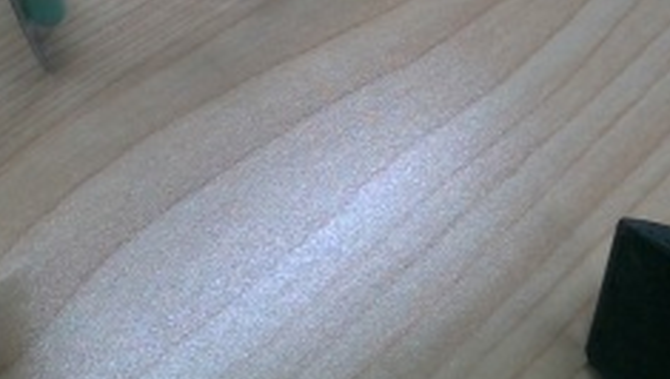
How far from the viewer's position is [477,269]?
0.106 metres

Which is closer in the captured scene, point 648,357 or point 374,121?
point 648,357

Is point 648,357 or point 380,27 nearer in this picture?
point 648,357

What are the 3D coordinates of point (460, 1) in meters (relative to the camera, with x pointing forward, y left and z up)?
(0.135, -0.025, 0.038)

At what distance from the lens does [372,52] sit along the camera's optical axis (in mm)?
125

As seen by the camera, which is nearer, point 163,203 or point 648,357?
point 648,357

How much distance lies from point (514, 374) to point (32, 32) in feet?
0.331

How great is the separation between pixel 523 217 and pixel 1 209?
90mm

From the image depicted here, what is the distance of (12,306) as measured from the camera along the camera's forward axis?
0.091 m

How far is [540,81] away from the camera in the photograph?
0.417 ft

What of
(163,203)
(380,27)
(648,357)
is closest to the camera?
(648,357)

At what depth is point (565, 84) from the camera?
128 mm

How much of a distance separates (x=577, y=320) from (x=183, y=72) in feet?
0.267

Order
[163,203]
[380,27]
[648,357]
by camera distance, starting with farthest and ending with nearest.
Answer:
[380,27] > [163,203] > [648,357]

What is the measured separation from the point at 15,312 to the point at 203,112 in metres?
0.048

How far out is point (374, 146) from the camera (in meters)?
0.115

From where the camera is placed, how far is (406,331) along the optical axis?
0.099m

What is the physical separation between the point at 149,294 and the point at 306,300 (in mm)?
25

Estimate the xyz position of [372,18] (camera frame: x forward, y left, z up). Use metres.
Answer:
(0.129, -0.007, 0.034)

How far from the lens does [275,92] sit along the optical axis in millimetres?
118

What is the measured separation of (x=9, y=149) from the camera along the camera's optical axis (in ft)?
0.342

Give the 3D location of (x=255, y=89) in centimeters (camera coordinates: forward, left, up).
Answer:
(11.8, 1.5, 1.9)

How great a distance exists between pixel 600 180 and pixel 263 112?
6.1 centimetres
